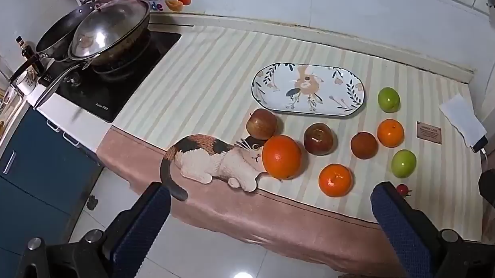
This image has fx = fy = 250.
Assuming x increases rightward, does the smaller dark orange near (x=333, y=180) have a larger x-coordinate than the image's centre pixel? -> yes
Suppose the lens faces north horizontally: is the smaller dark orange near (x=333, y=180) more to the west or east of the image centre? -> east
Would the smaller dark orange near (x=333, y=180) overhang the gripper more than the patterned oval plate near (x=285, y=86) does? -> no
From one position equally far from both, which of the smaller dark orange near (x=333, y=180) or the patterned oval plate near (x=285, y=86) would still fit entirely in the frame at a tighter zoom? -> the smaller dark orange
